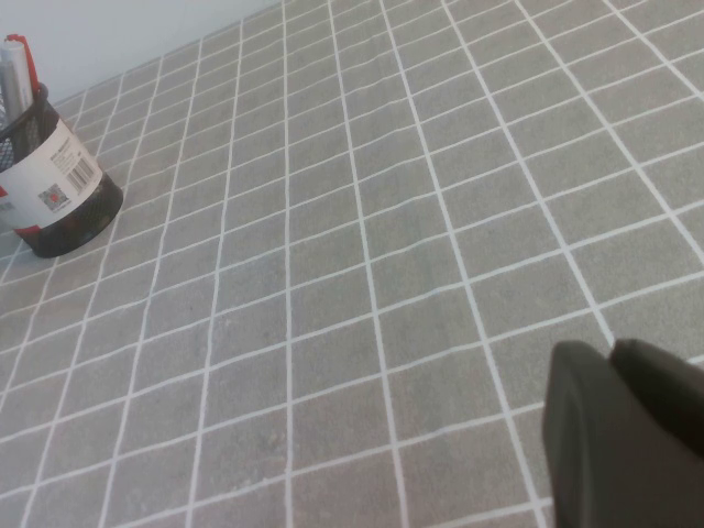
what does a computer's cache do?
it keeps frequently used data close at hand so the computer can get to it faster.
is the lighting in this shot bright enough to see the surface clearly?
yes, it's lit well enough to see the surface clearly, with a paler, brighter patch toward the top.
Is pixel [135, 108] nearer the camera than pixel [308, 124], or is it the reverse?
pixel [308, 124]
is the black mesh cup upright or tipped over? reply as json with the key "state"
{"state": "upright"}
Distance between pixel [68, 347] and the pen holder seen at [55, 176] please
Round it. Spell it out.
thirteen centimetres
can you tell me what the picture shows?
a grey tiled surface with pale grid lines, a black mesh cup with a white label holding a few pen-like items at the left edge, and dark gripper fingers in the bottom right corner.
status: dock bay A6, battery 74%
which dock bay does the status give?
bay A6
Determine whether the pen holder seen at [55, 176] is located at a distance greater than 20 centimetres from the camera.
yes
